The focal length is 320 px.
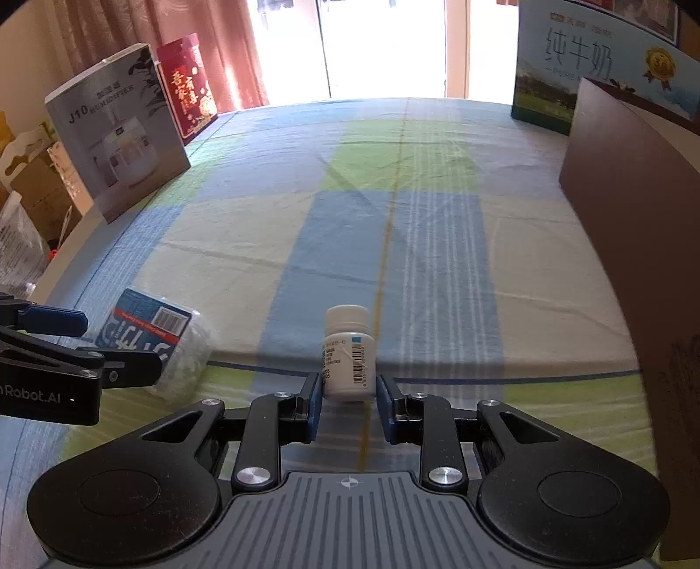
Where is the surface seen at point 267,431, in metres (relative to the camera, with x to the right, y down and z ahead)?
(-0.020, 0.032, 0.075)

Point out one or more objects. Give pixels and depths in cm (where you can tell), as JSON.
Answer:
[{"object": "packet", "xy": [153, 328], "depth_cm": 17.3}, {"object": "brown cardboard box", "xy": [635, 241]}, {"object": "white pill bottle", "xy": [348, 359], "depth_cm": 13.5}, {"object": "red box", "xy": [186, 88], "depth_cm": 36.8}, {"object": "milk carton box", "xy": [582, 70], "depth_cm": 25.2}]

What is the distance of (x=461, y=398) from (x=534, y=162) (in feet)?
0.928

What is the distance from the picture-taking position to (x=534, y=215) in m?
0.240

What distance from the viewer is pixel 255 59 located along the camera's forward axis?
3.220 feet

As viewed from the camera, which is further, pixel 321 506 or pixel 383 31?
pixel 383 31

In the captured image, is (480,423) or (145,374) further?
(145,374)

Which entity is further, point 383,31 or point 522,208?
point 383,31

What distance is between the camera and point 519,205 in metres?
0.250

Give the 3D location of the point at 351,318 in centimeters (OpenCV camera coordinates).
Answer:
(0.1, 0.7, 15.0)

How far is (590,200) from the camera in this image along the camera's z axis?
0.683 ft

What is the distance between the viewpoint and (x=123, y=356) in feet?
0.437

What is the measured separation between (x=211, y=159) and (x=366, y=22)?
1.234 metres

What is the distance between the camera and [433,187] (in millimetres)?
273

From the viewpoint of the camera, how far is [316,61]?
1162mm

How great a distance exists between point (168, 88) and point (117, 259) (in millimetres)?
268

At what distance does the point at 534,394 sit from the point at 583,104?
0.238 metres

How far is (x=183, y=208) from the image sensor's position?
30.0 cm
